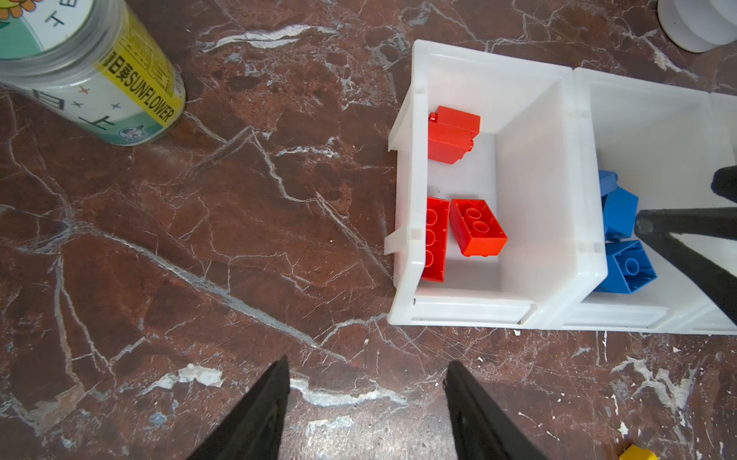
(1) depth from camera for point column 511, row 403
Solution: That's 22.4 cm.
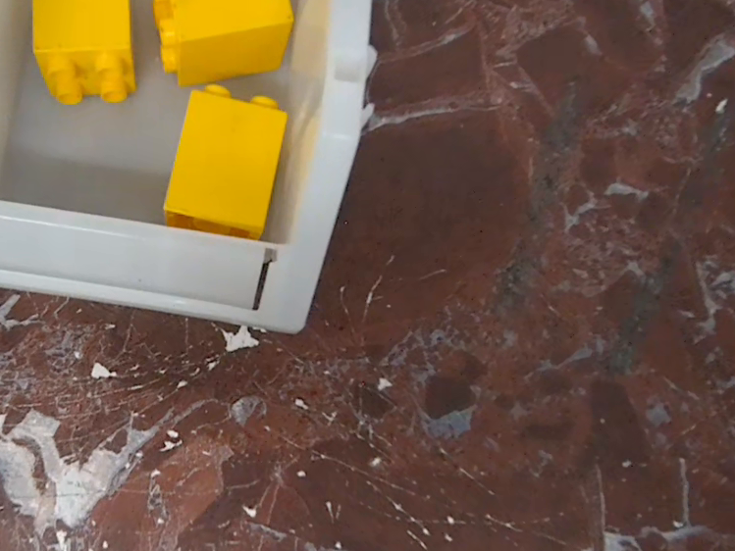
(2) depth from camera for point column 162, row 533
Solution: That's 21.2 cm.
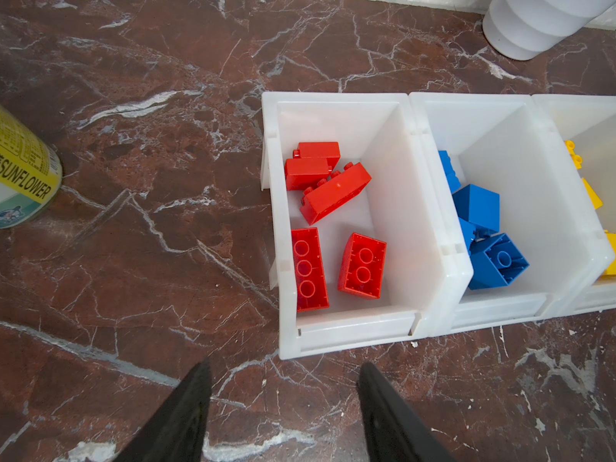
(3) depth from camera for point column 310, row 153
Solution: That's 23.9 cm.
